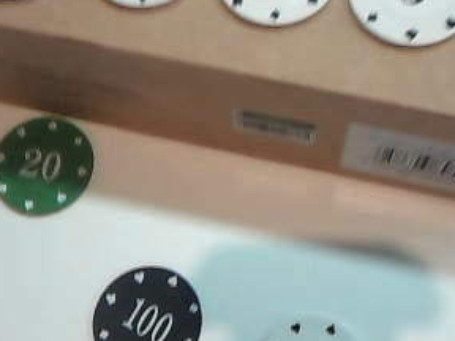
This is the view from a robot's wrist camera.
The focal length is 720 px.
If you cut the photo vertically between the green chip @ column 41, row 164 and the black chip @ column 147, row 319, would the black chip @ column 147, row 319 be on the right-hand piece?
yes
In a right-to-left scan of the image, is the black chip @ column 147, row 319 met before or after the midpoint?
after
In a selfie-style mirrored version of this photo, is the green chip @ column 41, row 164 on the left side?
no
